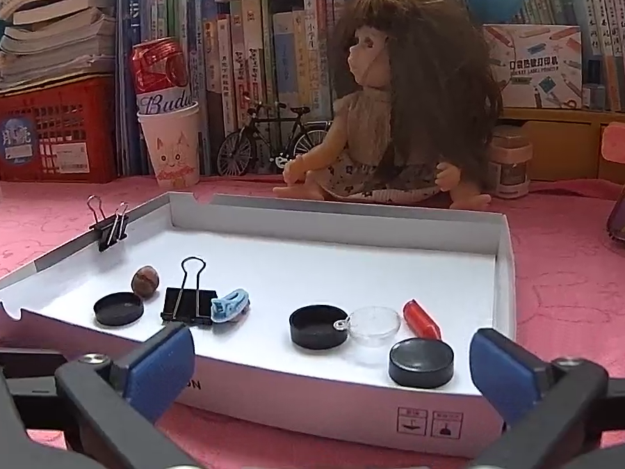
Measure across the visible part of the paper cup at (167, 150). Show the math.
Actual size: about 6.2 cm
Edges: (148, 155), (197, 144)
Size in pixels = sqrt((197 - 148)^2 + (155 - 144)^2) = 50 px
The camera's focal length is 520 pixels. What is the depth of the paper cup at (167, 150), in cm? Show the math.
Depth = focal length * actual size / size in pixels = 520 * 6.2 / 50 = 64.5 cm
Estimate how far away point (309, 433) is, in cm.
21.4
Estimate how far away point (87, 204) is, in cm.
57.1
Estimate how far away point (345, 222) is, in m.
0.421
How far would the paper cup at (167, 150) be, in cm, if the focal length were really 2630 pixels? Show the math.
Depth = focal length * actual size / size in pixels = 2630 * 6.2 / 50 = 326.1 cm
